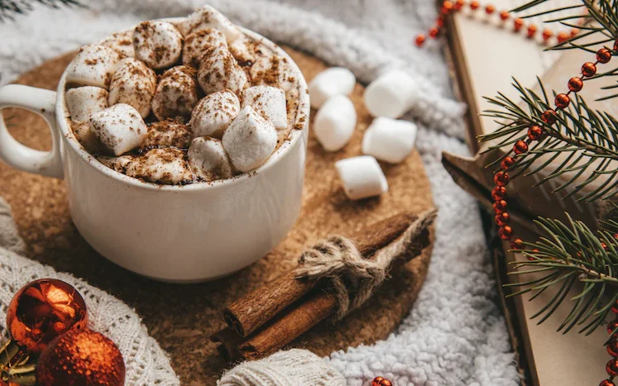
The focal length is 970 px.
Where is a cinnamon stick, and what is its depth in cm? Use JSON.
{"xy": [299, 316], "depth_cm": 37.7}
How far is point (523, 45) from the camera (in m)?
0.504
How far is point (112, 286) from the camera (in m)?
0.391
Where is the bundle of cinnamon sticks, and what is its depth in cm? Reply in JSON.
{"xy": [302, 298], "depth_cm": 38.5}
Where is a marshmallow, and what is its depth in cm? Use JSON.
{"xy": [160, 167], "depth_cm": 33.8}
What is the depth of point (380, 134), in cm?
44.8
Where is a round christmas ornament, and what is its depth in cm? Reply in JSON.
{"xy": [45, 313], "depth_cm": 33.7}
